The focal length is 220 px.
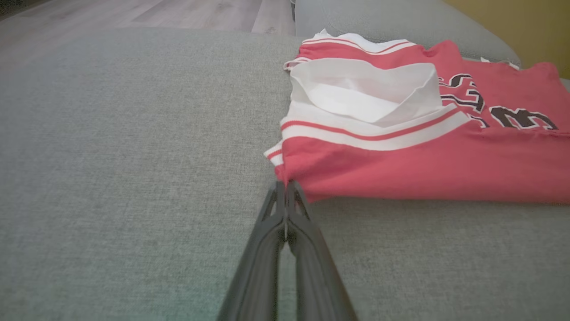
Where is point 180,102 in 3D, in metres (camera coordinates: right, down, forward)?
(-0.088, -0.056, 0.181)

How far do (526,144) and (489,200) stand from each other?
7.3 cm

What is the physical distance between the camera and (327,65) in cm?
18.9

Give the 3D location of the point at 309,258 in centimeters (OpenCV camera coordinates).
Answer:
(0.8, 2.7, 6.7)

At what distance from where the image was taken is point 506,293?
114mm

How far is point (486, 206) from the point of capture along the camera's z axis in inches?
5.64

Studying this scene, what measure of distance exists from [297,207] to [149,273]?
81mm

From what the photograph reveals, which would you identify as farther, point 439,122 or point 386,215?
point 439,122

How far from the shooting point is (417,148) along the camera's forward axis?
0.147m

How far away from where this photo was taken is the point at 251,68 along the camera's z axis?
226 millimetres

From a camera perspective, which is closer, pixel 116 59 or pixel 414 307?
pixel 414 307

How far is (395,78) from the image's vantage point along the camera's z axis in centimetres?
17.3

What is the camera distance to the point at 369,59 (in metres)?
0.248

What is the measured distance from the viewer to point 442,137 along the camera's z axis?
0.156m

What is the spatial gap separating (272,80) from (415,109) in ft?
0.418

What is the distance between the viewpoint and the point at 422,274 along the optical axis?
0.116 meters

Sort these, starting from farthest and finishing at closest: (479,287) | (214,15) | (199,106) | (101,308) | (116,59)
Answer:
(214,15) → (116,59) → (199,106) → (479,287) → (101,308)

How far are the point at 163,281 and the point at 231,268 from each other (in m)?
0.032

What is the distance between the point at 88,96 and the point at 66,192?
0.346 feet

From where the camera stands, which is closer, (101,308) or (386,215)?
(101,308)

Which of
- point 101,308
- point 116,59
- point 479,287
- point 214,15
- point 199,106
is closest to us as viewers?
point 101,308

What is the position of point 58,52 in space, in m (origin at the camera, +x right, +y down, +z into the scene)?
(-0.270, -0.140, 0.242)

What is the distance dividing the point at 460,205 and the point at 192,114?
0.205 m
